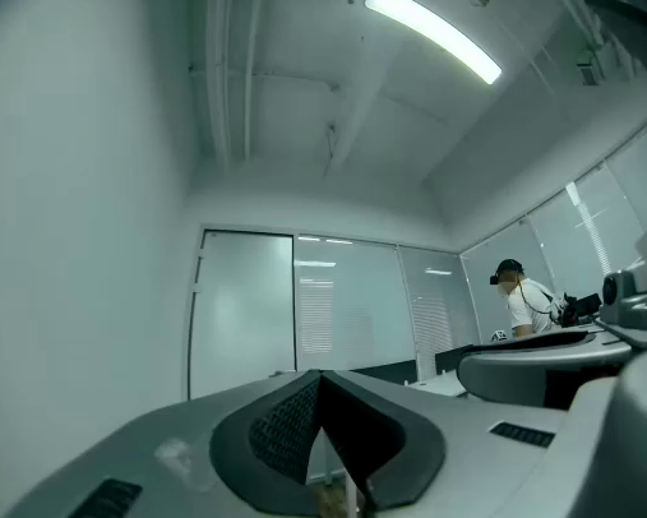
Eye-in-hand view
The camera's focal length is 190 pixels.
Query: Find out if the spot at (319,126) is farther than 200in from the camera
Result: no
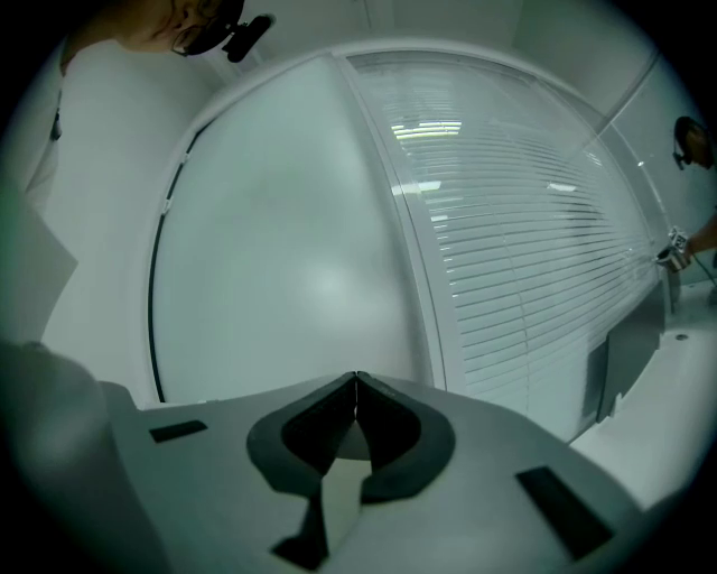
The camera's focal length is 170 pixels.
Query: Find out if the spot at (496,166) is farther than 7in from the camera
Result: yes
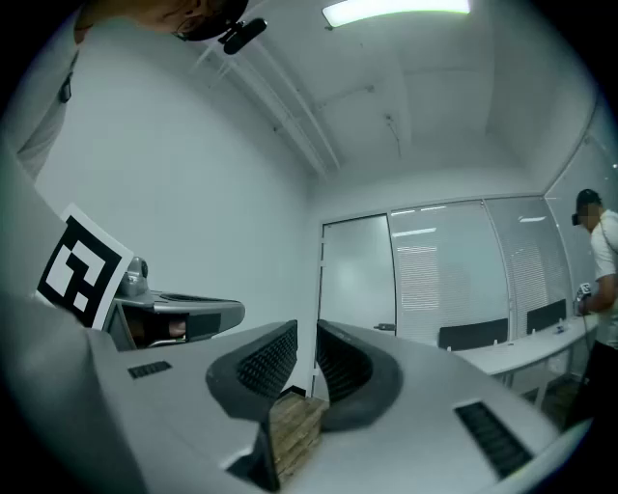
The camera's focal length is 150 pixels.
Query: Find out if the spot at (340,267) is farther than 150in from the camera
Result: no
